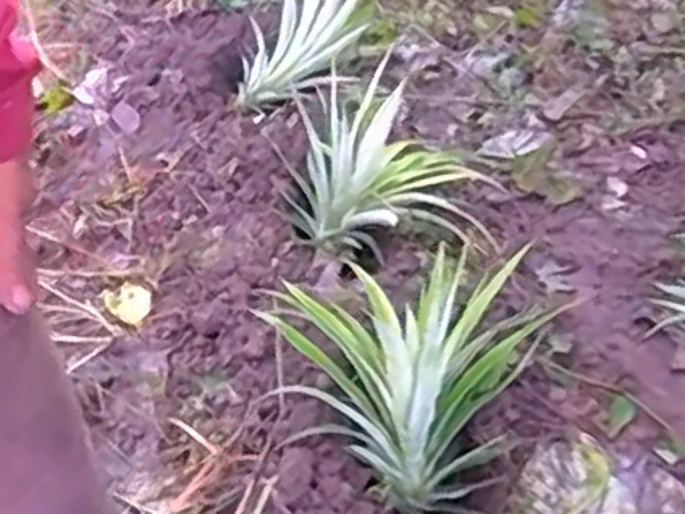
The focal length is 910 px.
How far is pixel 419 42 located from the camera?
1.898 metres

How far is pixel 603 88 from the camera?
175.9 centimetres

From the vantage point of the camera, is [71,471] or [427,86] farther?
[427,86]

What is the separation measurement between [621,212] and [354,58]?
652 millimetres

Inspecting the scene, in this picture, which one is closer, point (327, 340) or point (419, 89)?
point (327, 340)

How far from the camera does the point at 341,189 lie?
1462mm

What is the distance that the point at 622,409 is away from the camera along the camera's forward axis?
122.4cm

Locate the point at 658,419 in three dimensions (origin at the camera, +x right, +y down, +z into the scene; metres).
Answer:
(0.397, 0.204, 1.204)

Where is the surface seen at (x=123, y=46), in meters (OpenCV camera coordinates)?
(-0.515, -0.496, 2.086)

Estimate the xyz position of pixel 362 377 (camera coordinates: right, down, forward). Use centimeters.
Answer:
(2.4, 15.5, 119.2)

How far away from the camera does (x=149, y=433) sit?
50.16 inches

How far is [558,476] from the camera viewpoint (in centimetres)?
117.8

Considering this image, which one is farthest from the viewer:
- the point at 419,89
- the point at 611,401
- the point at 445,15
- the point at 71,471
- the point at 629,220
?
the point at 445,15

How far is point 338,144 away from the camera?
1.535 meters

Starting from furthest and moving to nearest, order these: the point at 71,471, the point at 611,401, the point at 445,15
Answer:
the point at 445,15 > the point at 611,401 > the point at 71,471

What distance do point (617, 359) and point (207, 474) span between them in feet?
1.897

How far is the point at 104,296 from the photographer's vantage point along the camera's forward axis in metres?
1.443

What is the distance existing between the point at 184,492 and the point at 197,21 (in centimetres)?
123.6

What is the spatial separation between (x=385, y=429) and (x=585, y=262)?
443mm

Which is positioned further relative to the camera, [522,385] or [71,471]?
[522,385]

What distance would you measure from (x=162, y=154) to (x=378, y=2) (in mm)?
651

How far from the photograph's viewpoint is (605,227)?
1458 millimetres

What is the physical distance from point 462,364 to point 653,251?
1.164 feet
